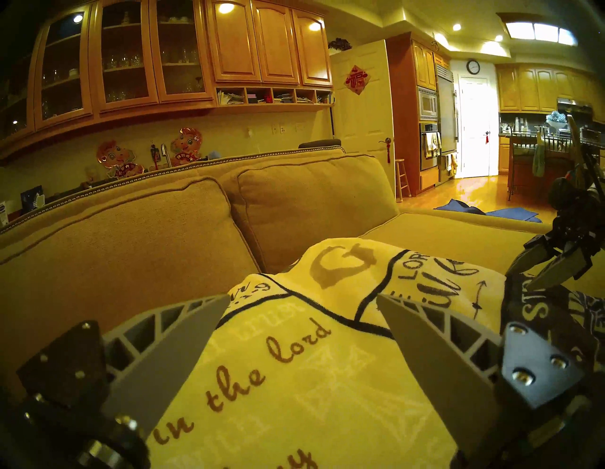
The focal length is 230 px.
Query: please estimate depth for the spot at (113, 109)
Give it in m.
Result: The spot at (113, 109) sits about 1.243 m away.
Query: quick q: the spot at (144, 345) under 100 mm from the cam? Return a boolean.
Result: true
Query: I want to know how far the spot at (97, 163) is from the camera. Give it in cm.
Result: Estimated at 145.9 cm.
